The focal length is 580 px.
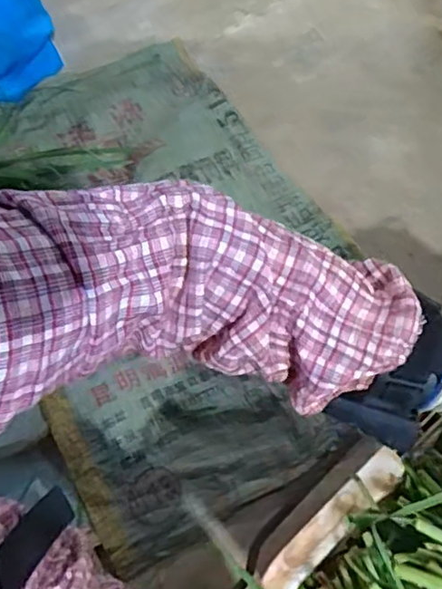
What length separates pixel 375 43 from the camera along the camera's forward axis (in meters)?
1.20

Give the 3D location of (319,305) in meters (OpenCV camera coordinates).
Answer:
(0.058, 0.006, 0.337)

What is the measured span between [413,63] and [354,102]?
0.17 metres

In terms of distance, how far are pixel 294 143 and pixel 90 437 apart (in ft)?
2.09

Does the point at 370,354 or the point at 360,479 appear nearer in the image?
the point at 370,354

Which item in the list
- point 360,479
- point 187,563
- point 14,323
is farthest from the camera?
point 187,563

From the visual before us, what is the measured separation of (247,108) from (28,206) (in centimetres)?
91.0

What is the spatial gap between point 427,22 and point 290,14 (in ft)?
0.97

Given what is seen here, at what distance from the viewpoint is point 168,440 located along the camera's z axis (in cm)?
84.4

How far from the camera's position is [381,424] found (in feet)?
1.28

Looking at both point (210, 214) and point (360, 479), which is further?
point (360, 479)

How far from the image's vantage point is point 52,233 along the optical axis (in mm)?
269

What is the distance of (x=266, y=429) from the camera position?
0.83 meters

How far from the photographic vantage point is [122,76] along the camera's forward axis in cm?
120.7

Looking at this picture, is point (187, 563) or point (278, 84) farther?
point (278, 84)

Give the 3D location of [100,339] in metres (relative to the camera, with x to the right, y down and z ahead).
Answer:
(-0.060, 0.022, 0.295)

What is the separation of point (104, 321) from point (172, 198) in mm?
84

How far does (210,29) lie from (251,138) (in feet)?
1.24

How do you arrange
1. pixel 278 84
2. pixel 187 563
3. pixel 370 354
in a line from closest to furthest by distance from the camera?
pixel 370 354 < pixel 187 563 < pixel 278 84

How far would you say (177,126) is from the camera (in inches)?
45.95

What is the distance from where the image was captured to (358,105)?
1.10m

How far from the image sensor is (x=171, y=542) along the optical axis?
30.80 inches

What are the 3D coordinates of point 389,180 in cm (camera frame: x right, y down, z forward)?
(30.5, -20.6, 102.1)
